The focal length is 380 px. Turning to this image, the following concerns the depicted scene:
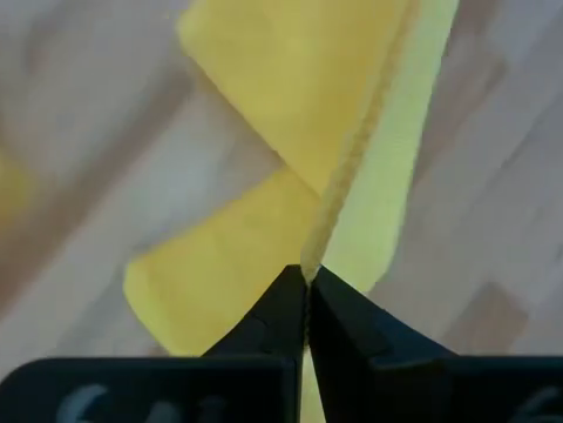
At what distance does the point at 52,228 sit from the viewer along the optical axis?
271 millimetres

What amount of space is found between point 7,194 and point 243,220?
0.175 m

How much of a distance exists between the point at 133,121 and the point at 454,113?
9.54 inches

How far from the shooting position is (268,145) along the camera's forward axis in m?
0.303

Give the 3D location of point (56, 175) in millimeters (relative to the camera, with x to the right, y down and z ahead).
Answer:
(-166, -26, 272)

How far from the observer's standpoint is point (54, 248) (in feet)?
0.890

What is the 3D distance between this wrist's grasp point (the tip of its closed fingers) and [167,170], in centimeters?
19.9

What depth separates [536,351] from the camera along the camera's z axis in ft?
0.965

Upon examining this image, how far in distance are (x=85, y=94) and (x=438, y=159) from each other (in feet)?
0.882

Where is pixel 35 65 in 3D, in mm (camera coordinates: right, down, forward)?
(-182, -108, 273)

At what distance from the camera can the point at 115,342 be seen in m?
0.273

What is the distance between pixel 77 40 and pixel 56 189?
0.112 metres

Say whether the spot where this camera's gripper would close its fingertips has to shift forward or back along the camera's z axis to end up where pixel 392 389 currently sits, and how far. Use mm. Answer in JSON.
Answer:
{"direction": "back", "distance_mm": 61}

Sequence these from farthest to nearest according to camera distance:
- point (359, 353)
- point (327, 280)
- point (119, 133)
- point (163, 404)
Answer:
point (119, 133) > point (327, 280) > point (359, 353) > point (163, 404)

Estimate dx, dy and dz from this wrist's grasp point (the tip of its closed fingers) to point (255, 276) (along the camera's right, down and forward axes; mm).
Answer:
(-26, 31, 186)

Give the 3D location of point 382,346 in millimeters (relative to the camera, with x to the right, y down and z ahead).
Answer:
(16, 22, 61)

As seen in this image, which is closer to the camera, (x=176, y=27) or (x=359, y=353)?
(x=359, y=353)

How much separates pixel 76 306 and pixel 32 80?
6.69 inches

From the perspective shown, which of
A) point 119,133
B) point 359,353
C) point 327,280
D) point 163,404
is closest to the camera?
point 163,404

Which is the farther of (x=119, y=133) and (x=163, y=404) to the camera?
(x=119, y=133)

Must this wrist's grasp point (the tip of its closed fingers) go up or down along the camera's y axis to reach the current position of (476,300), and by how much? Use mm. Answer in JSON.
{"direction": "down", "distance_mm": 47}

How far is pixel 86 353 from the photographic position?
27.1cm

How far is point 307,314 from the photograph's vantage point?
0.289 ft

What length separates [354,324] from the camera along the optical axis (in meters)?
0.069

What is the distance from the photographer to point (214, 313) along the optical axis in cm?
29.0

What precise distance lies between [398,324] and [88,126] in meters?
0.276

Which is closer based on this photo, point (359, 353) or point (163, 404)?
point (163, 404)
